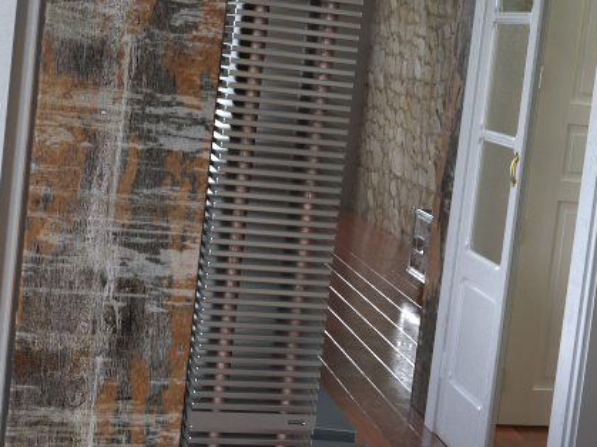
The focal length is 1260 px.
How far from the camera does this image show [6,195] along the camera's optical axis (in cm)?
112

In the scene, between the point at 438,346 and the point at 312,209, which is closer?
the point at 312,209

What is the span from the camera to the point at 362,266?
8.31m

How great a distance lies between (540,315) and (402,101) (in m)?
5.11

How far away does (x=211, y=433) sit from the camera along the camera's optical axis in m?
1.15

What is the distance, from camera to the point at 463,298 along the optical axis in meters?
4.67

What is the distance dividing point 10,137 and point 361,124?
10050mm

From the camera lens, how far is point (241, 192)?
3.65 feet

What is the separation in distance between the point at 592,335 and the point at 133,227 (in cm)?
273

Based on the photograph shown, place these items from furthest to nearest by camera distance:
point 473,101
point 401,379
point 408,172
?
1. point 408,172
2. point 401,379
3. point 473,101

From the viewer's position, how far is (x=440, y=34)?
29.8ft

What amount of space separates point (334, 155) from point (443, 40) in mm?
8080

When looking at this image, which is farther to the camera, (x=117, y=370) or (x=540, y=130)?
(x=540, y=130)

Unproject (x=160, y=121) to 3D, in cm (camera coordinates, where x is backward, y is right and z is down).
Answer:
(-111, -12, -9)

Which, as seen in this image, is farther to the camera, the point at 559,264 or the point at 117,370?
the point at 559,264

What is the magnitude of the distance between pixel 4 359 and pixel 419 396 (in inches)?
160

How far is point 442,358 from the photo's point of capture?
4813 millimetres

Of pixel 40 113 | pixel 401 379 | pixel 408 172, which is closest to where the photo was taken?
pixel 40 113

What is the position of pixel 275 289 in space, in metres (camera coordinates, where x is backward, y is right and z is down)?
(-1.13, -0.02, 0.06)

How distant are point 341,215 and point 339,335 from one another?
14.5ft

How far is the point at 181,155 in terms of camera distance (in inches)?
44.1

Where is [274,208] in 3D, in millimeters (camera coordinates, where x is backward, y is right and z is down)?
(-1120, -21, -14)

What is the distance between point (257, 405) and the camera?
1.15 metres
